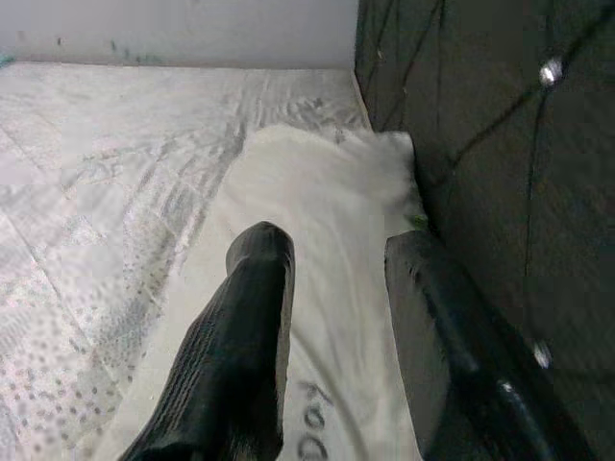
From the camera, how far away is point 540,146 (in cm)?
30.8

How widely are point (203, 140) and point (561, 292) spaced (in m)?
0.806

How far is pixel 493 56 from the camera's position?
382 mm

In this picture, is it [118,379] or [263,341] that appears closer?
[263,341]

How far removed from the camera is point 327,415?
0.960 feet

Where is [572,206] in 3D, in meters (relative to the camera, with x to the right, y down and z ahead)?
(0.182, -0.014, 0.272)

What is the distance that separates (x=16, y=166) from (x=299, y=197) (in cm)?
69.9

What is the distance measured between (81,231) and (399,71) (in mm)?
630

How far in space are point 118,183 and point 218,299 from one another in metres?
0.795

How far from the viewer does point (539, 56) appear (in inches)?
12.24

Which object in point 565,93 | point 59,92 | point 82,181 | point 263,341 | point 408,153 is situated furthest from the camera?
point 59,92

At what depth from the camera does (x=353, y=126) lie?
98.9 centimetres

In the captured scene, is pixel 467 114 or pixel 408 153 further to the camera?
pixel 408 153

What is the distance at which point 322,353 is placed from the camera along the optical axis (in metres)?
0.316

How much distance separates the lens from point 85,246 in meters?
0.633

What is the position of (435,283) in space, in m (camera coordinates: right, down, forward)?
(0.024, 0.011, 0.074)

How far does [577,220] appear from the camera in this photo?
0.877 ft

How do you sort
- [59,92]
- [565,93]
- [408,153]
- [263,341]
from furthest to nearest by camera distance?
[59,92] > [408,153] > [565,93] > [263,341]

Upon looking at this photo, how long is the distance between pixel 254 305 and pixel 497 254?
0.360 m

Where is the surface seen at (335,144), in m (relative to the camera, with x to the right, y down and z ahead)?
(0.041, -0.120, 0.580)

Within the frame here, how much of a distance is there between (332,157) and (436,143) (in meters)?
0.144

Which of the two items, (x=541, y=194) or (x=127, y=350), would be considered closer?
(x=541, y=194)

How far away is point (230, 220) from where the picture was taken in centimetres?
46.6
